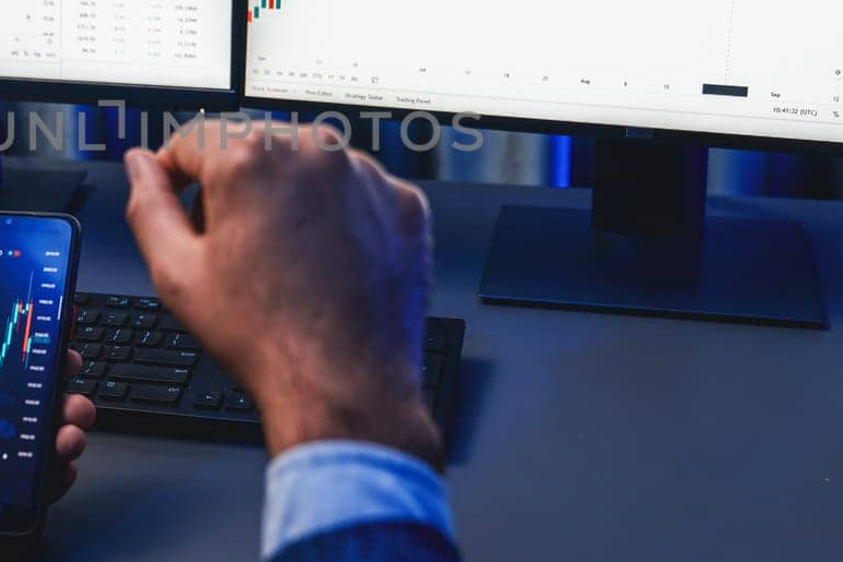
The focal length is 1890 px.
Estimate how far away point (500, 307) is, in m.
1.202
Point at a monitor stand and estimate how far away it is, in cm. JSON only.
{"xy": [652, 248], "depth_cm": 126.0}
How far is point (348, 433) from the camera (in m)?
0.804
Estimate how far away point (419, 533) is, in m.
0.781
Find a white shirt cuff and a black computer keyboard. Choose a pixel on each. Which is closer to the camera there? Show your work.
White shirt cuff: pixel (347, 490), depth ≈ 78.7 cm
Black computer keyboard: pixel (108, 349), depth ≈ 109.7 cm
Compare the depths: 78.7 < 109.7
Closer: white shirt cuff
